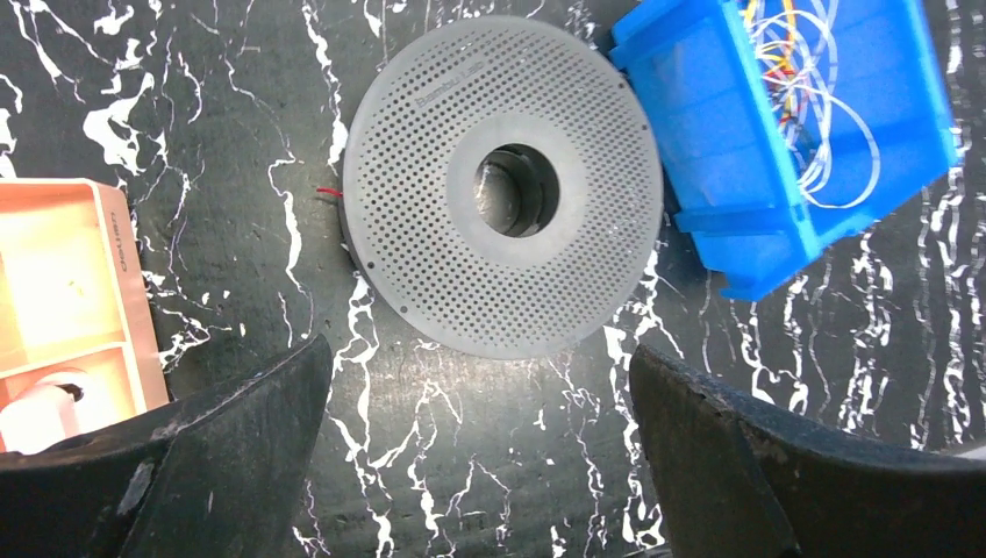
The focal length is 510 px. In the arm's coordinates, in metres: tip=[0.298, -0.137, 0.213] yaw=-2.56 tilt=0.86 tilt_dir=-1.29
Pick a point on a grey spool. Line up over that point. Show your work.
Grey spool: pixel (505, 186)
Going straight down, the gripper lands at: (399, 301)
Error right in the image ≈ 0.087 m
Error up in the image ≈ 0.073 m
Image right, in the arm's axes = (cos(yaw), sin(yaw)) = (cos(-2.56), sin(-2.56)) = (-0.836, -0.549)
Image up, in the arm's axes = (-sin(yaw), cos(yaw)) = (0.549, -0.836)
Move = error right · image right + error up · image up = 0.087 · (-0.836, -0.549) + 0.073 · (0.549, -0.836) = (-0.033, -0.109) m
Target = tip + move = (0.298, -0.137) + (-0.033, -0.109) = (0.265, -0.246) m
Length of the move = √((-0.033)² + (-0.109)²) = 0.114 m
Lined up already (within 0.02 m)? 0.114 ≥ 0.02, so no
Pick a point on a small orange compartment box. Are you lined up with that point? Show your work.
Small orange compartment box: pixel (77, 328)
Going straight down, the gripper lands at: (399, 301)
Error right in the image ≈ -0.171 m
Error up in the image ≈ -0.016 m
Image right, in the arm's axes = (cos(yaw), sin(yaw)) = (cos(-2.56), sin(-2.56)) = (-0.836, -0.549)
Image up, in the arm's axes = (-sin(yaw), cos(yaw)) = (0.549, -0.836)
Move = error right · image right + error up · image up = -0.171 · (-0.836, -0.549) + (-0.016) · (0.549, -0.836) = (0.134, 0.107) m
Target = tip + move = (0.298, -0.137) + (0.134, 0.107) = (0.432, -0.030) m
Length of the move = √(0.134² + 0.107²) = 0.171 m
Lined up (within 0.02 m)? 0.171 ≥ 0.02, so no
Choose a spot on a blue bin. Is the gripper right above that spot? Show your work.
Blue bin: pixel (762, 231)
Going straight down, the gripper lands at: (399, 301)
Error right in the image ≈ 0.230 m
Error up in the image ≈ 0.041 m
Image right, in the arm's axes = (cos(yaw), sin(yaw)) = (cos(-2.56), sin(-2.56)) = (-0.836, -0.549)
Image up, in the arm's axes = (-sin(yaw), cos(yaw)) = (0.549, -0.836)
Move = error right · image right + error up · image up = 0.230 · (-0.836, -0.549) + 0.041 · (0.549, -0.836) = (-0.170, -0.161) m
Target = tip + move = (0.298, -0.137) + (-0.170, -0.161) = (0.128, -0.298) m
Length of the move = √((-0.170)² + (-0.161)²) = 0.234 m
Lined up (within 0.02 m)? 0.234 ≥ 0.02, so no
